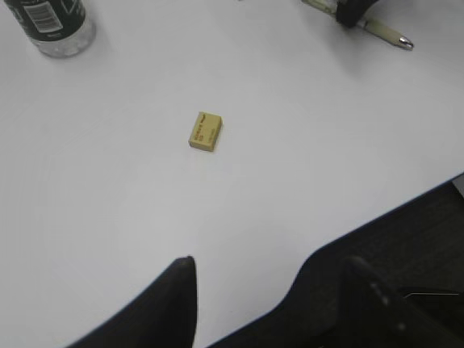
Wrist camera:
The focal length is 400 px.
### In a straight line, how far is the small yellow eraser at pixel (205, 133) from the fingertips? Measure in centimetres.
Around 24.6 cm

